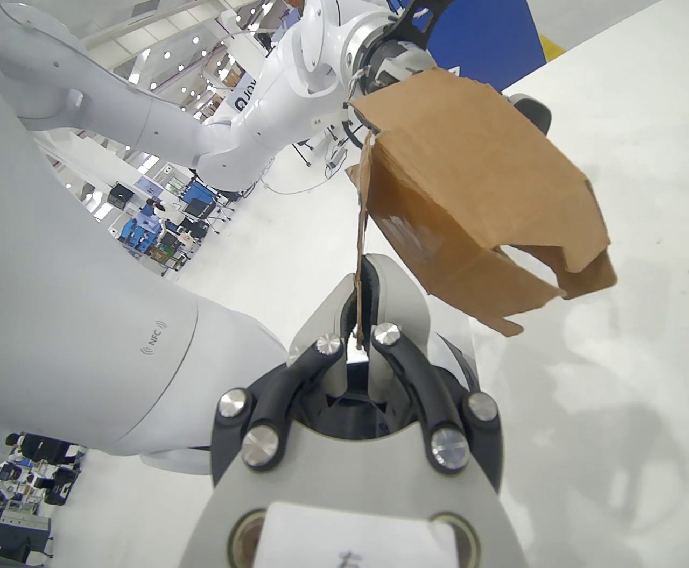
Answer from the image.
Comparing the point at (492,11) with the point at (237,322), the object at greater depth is the point at (492,11).
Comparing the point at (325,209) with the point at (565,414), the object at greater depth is the point at (325,209).
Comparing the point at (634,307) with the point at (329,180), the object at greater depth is the point at (329,180).
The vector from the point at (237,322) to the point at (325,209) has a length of 2260 mm.
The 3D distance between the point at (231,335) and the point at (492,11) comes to 1509 mm.
